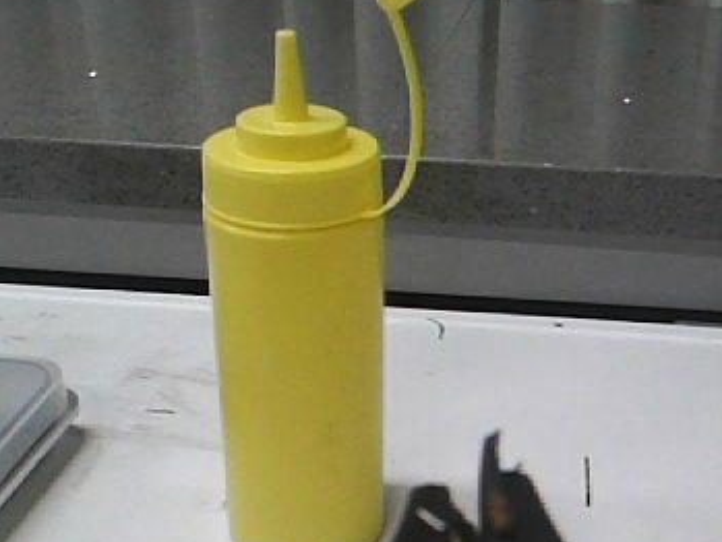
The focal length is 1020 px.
the point at (495, 334) distance to camera: 0.58 m
range offset the point at (79, 199) behind the point at (313, 166): 0.28 m
depth to the point at (112, 381): 0.54 m
distance from the point at (495, 334) to the point at (313, 166): 0.27 m
the point at (704, 214) range from camera: 0.56 m
range the point at (112, 381) to the point at (704, 214): 0.33 m
